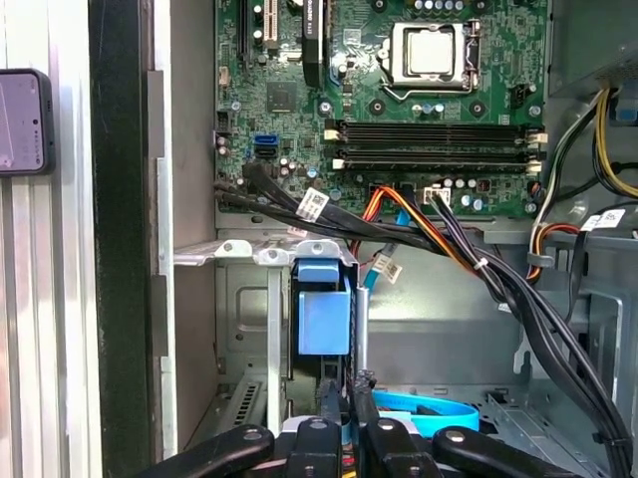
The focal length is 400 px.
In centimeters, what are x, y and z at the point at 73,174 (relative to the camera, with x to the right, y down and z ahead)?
(-19.8, -5.5, 31.4)

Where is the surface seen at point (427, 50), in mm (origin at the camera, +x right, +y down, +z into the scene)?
(79, -141, 286)

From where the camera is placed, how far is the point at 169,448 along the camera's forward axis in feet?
0.510

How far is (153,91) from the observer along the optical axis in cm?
14.3

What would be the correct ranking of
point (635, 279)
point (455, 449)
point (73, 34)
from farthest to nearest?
point (73, 34), point (635, 279), point (455, 449)

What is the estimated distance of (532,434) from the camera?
268mm

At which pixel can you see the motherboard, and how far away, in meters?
[399,100], 0.291 meters

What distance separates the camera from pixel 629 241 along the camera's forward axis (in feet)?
0.674

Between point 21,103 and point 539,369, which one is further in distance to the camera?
point 21,103

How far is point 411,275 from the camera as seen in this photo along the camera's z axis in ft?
1.050

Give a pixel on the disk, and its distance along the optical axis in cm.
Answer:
[325,316], 16.3 cm

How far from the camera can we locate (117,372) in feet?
0.478

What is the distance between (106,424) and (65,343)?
0.727 feet

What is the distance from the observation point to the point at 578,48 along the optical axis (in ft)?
0.884

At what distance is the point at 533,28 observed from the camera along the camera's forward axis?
11.42 inches

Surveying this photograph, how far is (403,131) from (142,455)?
25.0 cm

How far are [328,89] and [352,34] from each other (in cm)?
4.4

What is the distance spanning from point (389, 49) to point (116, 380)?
0.895 ft

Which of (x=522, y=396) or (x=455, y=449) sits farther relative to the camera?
(x=522, y=396)
